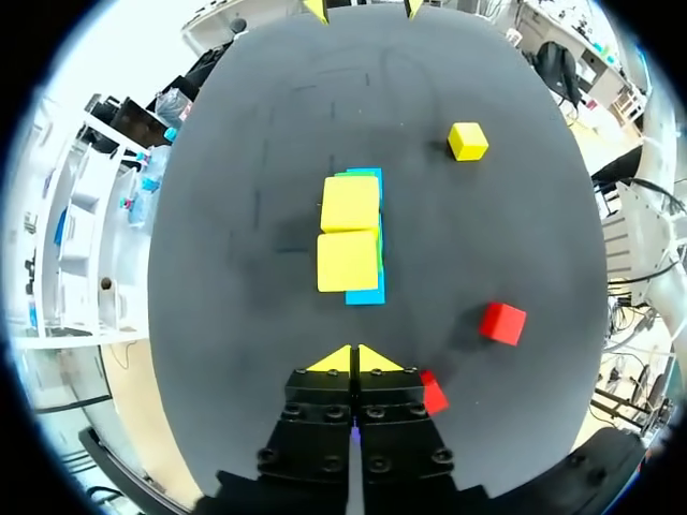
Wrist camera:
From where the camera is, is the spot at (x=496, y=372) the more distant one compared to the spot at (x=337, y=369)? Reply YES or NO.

YES

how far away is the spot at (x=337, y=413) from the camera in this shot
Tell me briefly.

Around 6.4 centimetres.

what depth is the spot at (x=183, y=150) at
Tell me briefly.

Maybe 26.3 centimetres.

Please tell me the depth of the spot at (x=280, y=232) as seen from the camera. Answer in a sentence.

The camera is 22.0 centimetres from the spot at (x=280, y=232).

